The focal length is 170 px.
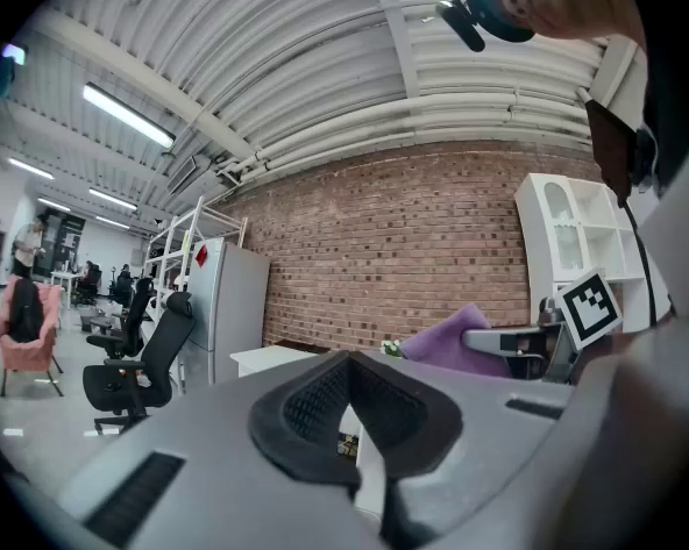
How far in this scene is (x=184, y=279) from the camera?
132.8cm

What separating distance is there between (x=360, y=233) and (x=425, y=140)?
3.530ft

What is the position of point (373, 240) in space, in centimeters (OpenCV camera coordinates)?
(22.3, -27.4, 134.3)

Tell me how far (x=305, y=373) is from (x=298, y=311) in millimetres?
1512

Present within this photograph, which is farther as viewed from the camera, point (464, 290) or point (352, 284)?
point (352, 284)

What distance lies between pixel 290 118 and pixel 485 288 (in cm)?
236.0

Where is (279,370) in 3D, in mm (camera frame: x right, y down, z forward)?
(-34, 50, 83)

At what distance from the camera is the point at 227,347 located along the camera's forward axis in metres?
1.20

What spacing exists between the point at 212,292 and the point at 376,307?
1206 millimetres

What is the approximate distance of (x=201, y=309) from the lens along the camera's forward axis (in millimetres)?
1137

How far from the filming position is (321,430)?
75 millimetres

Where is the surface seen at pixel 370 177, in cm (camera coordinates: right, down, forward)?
(23.3, -87.9, 143.7)

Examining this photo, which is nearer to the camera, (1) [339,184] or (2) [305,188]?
(1) [339,184]

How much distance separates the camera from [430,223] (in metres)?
1.19

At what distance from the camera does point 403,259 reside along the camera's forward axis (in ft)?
4.04

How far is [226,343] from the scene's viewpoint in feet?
3.90

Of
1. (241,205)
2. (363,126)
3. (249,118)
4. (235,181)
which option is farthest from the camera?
(241,205)

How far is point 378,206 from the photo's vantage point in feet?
4.48

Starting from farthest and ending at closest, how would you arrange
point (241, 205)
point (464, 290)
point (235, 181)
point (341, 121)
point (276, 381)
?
point (241, 205)
point (235, 181)
point (341, 121)
point (464, 290)
point (276, 381)

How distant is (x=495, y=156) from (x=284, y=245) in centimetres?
211.2

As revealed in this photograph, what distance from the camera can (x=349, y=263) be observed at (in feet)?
4.56

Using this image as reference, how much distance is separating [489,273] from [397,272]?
643 millimetres

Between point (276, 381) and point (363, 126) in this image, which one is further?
point (363, 126)
